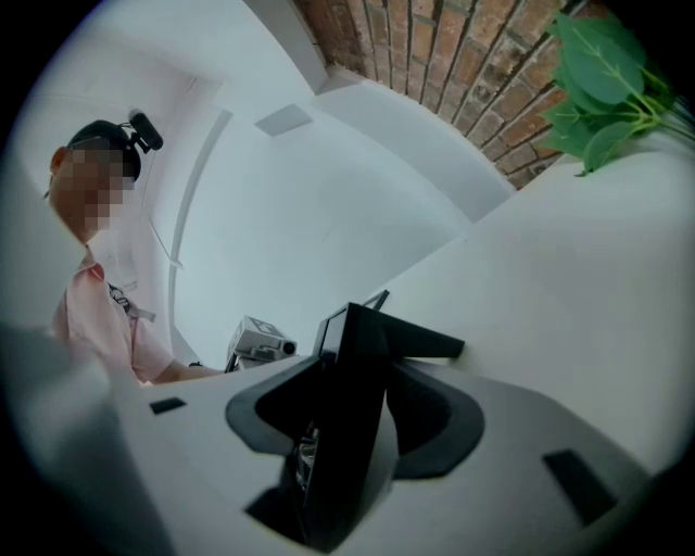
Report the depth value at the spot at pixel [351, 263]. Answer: About 727 mm.
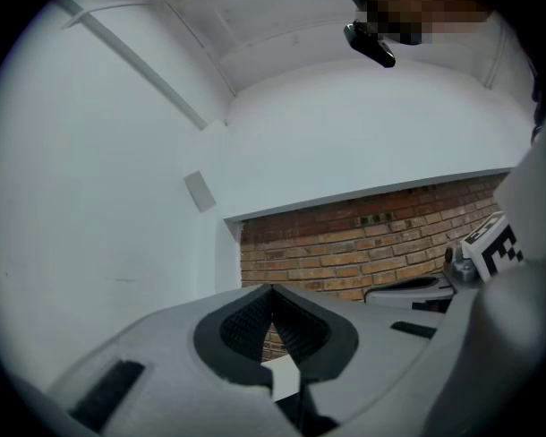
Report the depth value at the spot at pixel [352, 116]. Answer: About 650 mm.
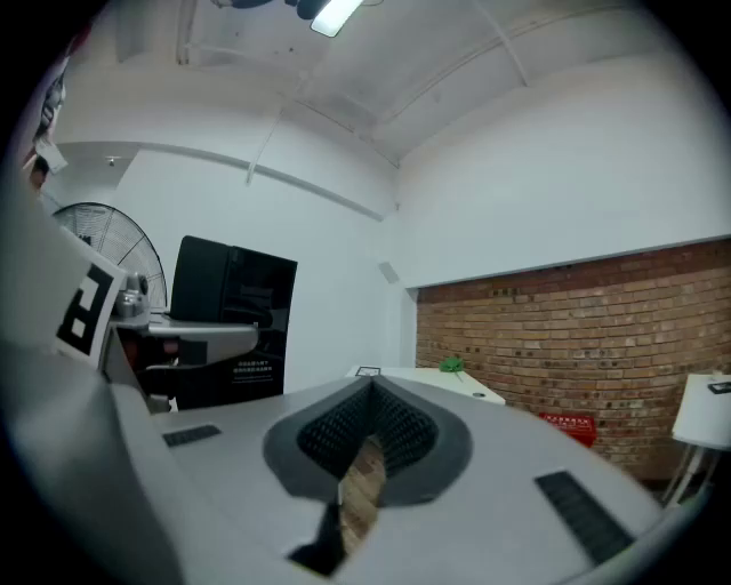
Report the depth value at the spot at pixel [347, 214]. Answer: About 1523 mm.
